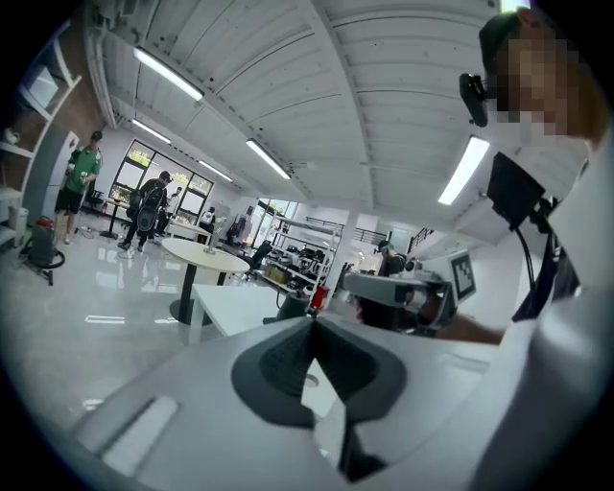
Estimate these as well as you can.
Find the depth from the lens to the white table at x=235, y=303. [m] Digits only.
0.647
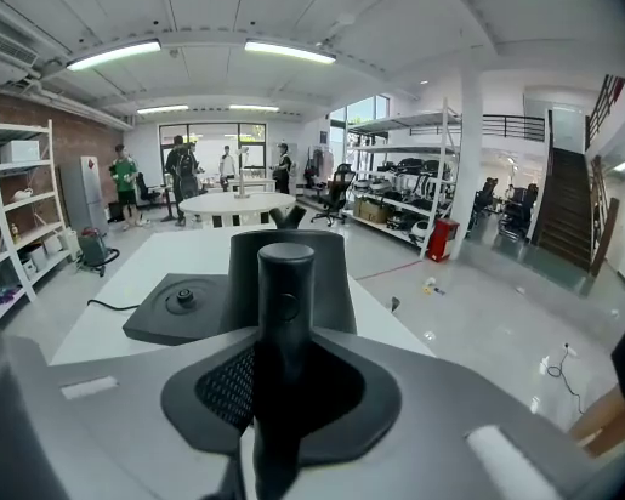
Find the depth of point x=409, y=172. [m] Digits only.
2.193
